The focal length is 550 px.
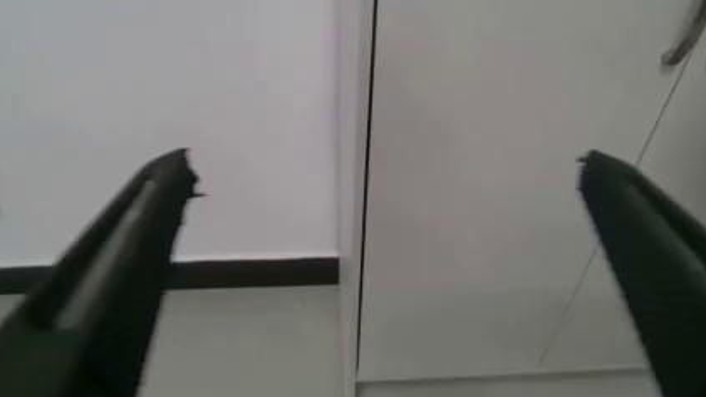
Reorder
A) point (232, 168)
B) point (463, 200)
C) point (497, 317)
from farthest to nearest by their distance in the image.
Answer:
point (232, 168) > point (497, 317) > point (463, 200)

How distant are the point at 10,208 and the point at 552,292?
84.2 cm

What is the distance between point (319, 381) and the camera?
94.0 centimetres

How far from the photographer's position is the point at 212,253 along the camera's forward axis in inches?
38.89

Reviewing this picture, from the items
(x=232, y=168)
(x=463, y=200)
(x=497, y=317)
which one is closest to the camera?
(x=463, y=200)

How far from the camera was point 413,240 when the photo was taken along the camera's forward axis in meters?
0.581

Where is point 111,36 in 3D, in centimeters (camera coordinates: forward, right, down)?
(70.7, -32.0, -21.5)

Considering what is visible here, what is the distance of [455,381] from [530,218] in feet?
1.515

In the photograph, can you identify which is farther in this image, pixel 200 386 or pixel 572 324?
pixel 200 386

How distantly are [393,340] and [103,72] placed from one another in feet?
1.765

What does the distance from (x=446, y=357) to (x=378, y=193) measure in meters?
0.349

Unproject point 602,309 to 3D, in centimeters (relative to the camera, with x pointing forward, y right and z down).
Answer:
(70.7, 32.1, 14.3)

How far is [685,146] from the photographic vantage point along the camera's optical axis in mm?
526

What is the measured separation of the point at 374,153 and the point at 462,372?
0.458m

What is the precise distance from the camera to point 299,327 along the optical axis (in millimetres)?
1002

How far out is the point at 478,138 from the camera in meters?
0.494

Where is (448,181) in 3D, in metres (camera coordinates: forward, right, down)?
(0.528, 0.091, -0.016)

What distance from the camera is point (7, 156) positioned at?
32.10 inches

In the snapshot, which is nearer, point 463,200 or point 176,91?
point 463,200

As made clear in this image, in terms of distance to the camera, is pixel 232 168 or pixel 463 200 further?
pixel 232 168

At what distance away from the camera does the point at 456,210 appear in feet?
1.827

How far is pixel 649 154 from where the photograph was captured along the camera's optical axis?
1.738 feet

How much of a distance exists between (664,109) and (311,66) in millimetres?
442
